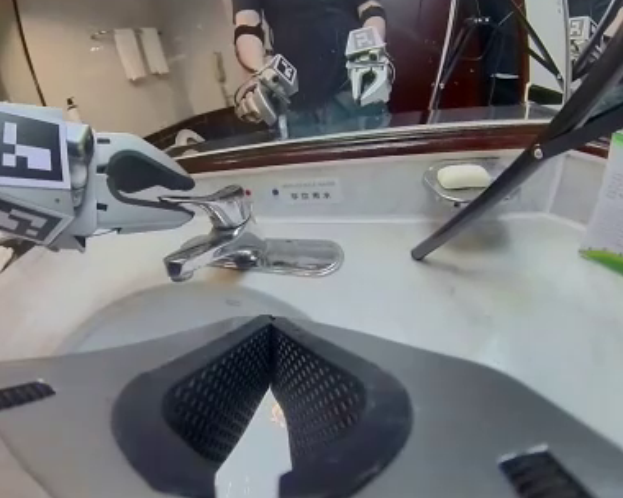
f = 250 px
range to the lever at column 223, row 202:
27.8 cm
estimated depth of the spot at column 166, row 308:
30.0 cm
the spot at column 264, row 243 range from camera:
34.5 cm
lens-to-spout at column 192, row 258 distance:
23.7 cm
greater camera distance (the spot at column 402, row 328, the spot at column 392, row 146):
The spot at column 392, row 146
